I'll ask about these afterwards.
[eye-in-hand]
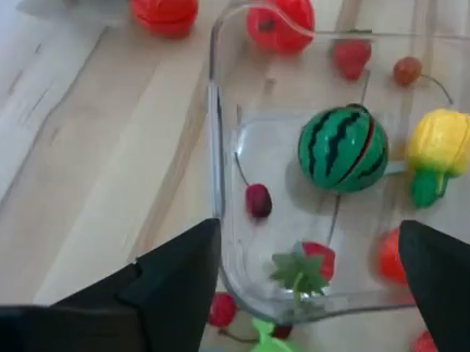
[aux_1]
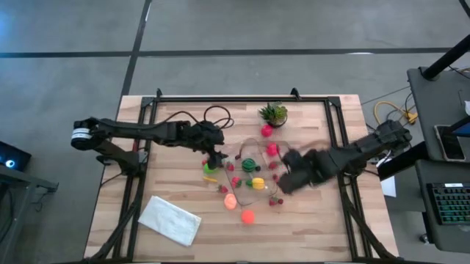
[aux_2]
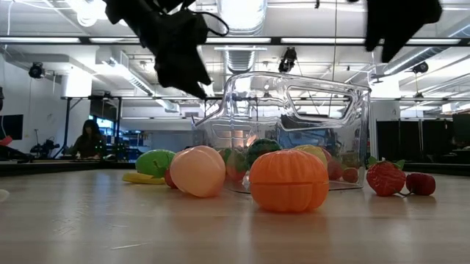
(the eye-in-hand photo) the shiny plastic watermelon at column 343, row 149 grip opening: 0.061 m
